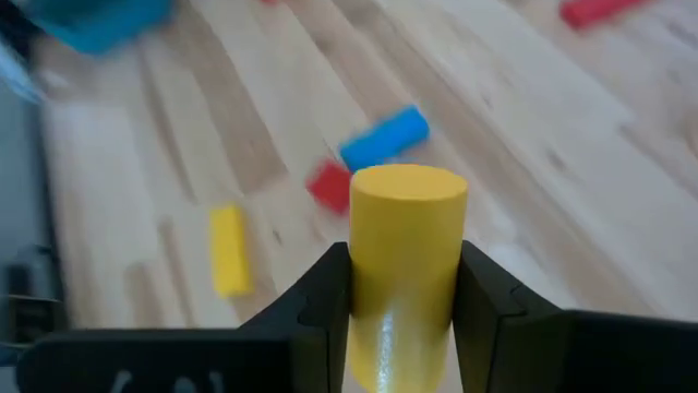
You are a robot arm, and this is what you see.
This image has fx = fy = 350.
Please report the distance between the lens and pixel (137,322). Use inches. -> Its depth is about 11.8 inches.
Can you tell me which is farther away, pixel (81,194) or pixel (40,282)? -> That's pixel (81,194).
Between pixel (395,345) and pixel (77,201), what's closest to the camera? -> Pixel (395,345) is closest.
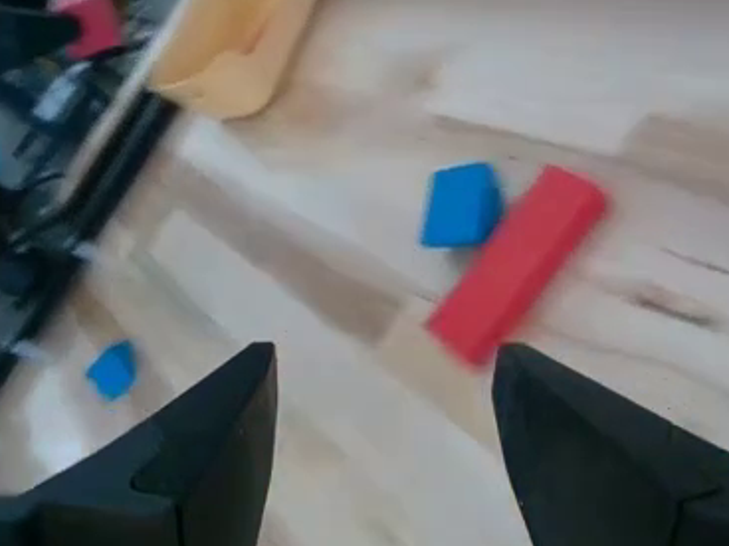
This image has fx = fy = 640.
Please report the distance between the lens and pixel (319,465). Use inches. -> Its depth is about 12.1 inches.
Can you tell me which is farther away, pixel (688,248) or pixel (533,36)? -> That's pixel (533,36).
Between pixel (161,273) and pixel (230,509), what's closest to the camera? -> Pixel (230,509) is closest.
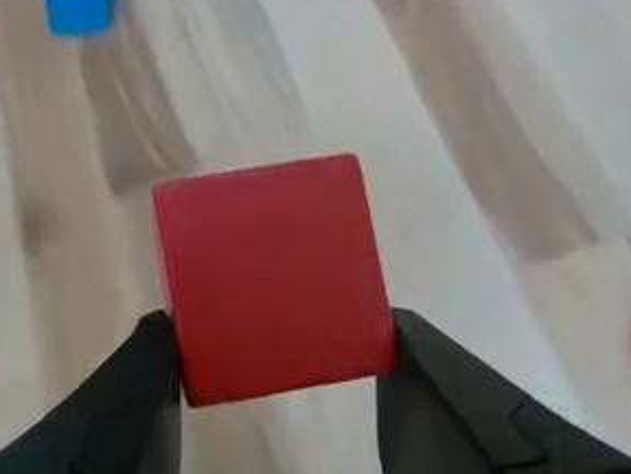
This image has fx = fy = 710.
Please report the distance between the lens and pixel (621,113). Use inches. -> Its depth is about 10.8 inches.
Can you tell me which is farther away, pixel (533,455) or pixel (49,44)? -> That's pixel (49,44).
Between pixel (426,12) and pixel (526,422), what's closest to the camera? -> Pixel (526,422) is closest.
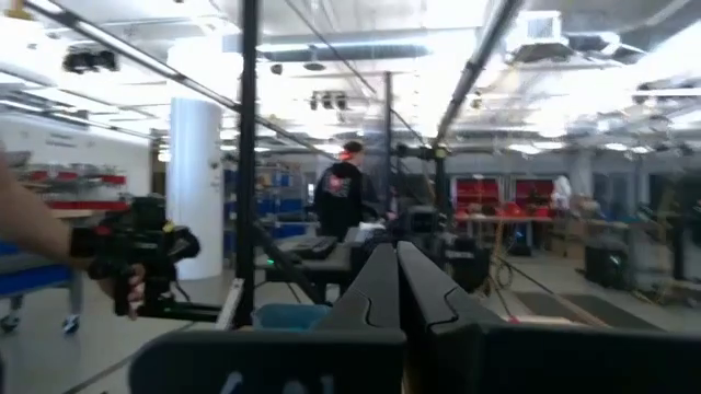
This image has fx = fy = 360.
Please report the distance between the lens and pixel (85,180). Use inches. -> Its depth is about 173.7 inches.
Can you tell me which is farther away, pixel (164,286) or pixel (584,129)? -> That's pixel (584,129).
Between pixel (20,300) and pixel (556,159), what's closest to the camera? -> Pixel (20,300) is closest.
